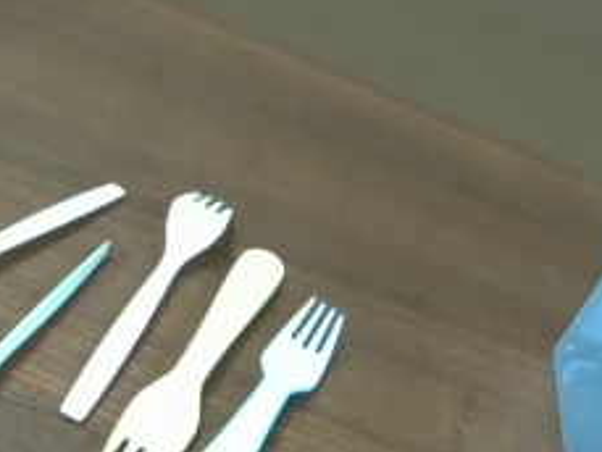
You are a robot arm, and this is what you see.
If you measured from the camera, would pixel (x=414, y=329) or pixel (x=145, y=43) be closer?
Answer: Of pixel (x=414, y=329) and pixel (x=145, y=43), the one in front from the camera's view is pixel (x=414, y=329).
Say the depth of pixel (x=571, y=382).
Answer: From the lens, pixel (x=571, y=382) is about 41.0 cm away.
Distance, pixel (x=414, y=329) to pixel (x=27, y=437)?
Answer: distance from pixel (x=414, y=329) to pixel (x=27, y=437) is roughly 20.0 cm
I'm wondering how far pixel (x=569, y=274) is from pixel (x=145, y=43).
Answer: The real-world distance between pixel (x=145, y=43) and pixel (x=569, y=274) is approximately 30.5 cm.
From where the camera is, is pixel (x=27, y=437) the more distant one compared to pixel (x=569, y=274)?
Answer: Nope.
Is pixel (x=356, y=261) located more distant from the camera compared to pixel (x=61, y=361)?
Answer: Yep.
